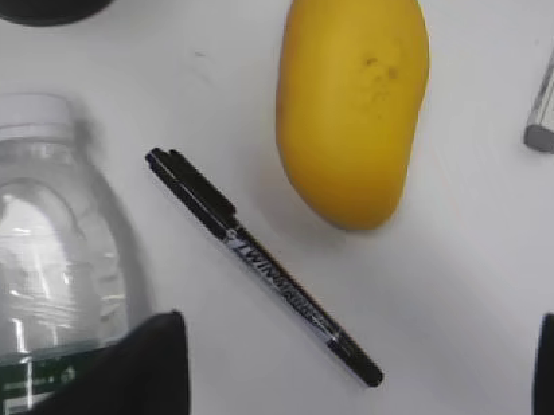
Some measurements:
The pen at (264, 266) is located 6.4 inches from the end effector's fingertips.
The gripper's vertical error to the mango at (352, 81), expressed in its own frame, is 0.9 inches up.
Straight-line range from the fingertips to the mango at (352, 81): 5.8 inches.
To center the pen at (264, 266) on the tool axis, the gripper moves 1.5 inches left and 2.2 inches down.
